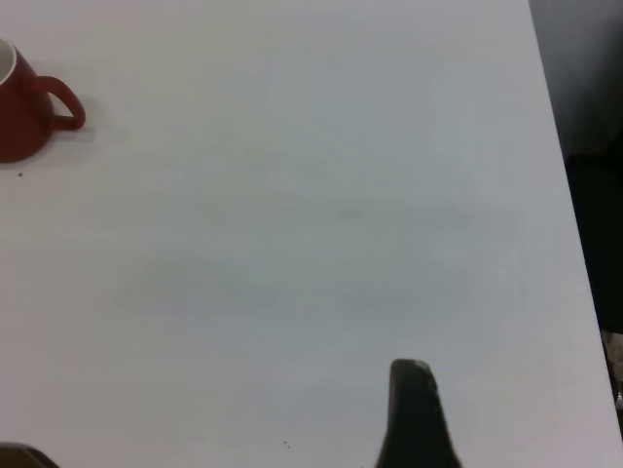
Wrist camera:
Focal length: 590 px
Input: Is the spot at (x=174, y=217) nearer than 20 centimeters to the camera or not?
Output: no
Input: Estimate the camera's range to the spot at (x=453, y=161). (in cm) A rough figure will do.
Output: about 58 centimeters
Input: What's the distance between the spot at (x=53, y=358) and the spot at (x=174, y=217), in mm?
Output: about 156 millimeters
